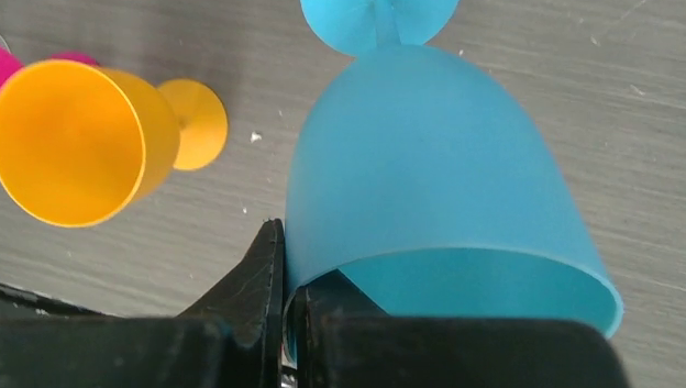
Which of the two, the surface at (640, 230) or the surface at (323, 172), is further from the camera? The surface at (640, 230)
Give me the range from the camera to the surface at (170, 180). 39.4 cm
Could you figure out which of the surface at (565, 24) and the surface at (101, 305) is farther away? The surface at (101, 305)
